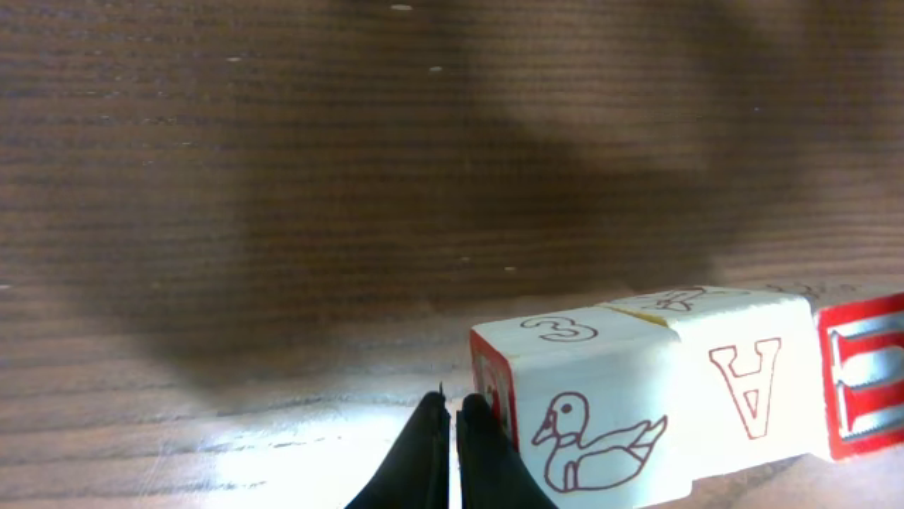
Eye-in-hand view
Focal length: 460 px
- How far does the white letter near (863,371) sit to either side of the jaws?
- Right: 84 mm
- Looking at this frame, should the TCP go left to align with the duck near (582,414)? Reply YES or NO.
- NO
